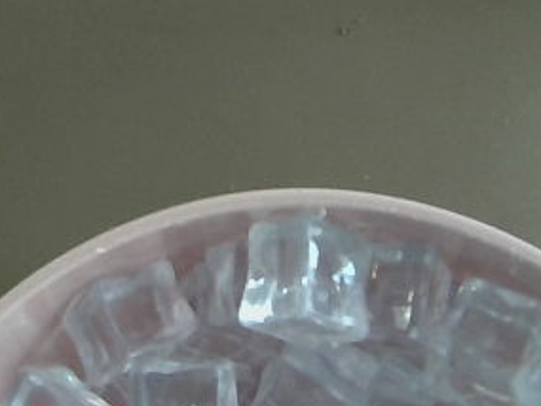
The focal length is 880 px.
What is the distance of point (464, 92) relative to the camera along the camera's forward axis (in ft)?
0.955

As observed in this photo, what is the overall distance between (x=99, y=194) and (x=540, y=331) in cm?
14.2

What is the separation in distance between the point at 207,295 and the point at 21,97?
104 millimetres

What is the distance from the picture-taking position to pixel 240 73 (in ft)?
0.939

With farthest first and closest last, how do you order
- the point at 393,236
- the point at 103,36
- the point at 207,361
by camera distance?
the point at 103,36
the point at 207,361
the point at 393,236

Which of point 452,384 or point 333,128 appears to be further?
point 333,128

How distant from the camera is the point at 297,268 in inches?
7.75

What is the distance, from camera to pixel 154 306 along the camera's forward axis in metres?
0.222

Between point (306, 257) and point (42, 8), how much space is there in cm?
14.1

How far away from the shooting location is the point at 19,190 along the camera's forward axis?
0.280 m

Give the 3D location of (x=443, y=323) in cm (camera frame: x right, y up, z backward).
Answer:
(3.9, -2.7, -21.4)

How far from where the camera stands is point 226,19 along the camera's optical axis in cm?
28.6

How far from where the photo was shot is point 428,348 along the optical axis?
0.710ft

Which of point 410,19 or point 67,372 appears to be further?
point 410,19

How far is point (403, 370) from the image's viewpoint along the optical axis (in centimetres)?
22.0

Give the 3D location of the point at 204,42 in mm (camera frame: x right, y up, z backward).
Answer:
(-22, 53, -285)

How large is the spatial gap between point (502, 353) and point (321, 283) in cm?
4.4

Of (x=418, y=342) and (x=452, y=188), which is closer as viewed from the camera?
(x=418, y=342)

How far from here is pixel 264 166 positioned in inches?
11.27

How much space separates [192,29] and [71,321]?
0.111 metres

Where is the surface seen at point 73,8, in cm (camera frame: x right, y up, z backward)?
(-6.5, 6.4, -28.3)

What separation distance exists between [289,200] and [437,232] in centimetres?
3.3

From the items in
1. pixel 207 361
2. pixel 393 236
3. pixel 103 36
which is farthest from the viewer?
pixel 103 36
